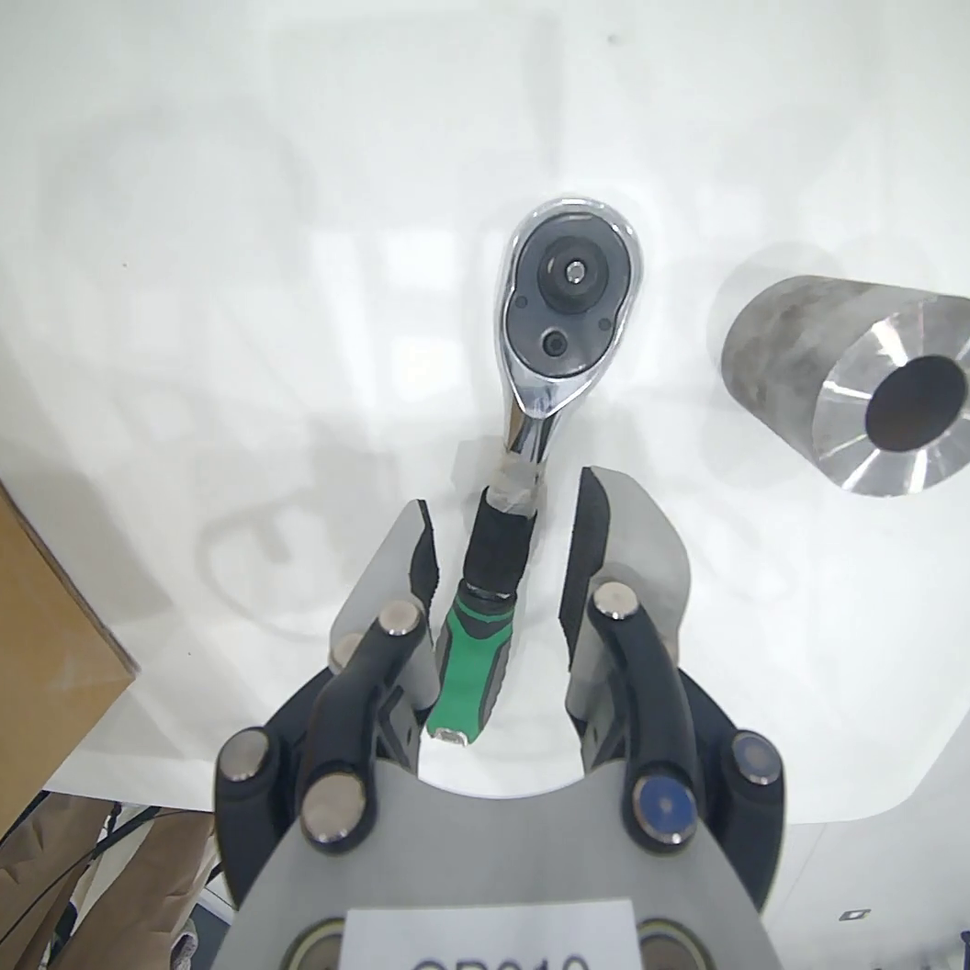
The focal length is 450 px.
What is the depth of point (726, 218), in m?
0.106
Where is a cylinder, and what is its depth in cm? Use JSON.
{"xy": [857, 375], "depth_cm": 8.0}
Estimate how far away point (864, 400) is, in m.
0.082
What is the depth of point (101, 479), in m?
0.162
